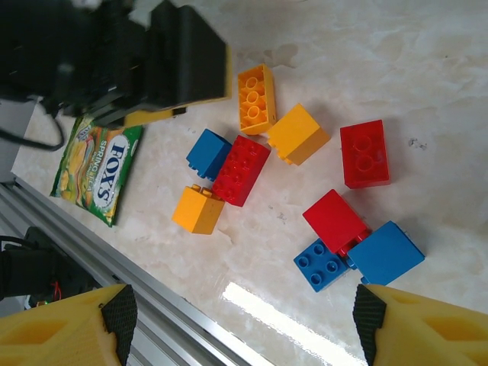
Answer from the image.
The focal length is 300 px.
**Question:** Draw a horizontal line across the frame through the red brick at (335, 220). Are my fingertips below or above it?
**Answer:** In the frame, the fingertips are below the red brick at (335, 220).

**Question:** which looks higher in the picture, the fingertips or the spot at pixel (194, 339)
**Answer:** The fingertips are higher in the picture.

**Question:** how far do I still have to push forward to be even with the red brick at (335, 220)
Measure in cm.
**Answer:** Estimated 12.0cm.

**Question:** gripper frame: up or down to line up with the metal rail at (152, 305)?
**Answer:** Shift down.

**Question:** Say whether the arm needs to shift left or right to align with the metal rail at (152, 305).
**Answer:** For the metal rail at (152, 305), it's left.

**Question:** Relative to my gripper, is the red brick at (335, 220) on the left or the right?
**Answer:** right

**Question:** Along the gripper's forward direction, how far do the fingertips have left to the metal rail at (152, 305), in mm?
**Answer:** About 186mm.

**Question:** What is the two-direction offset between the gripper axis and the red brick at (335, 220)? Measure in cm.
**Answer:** Move the gripper 6.7cm to the right and 4.7cm down.

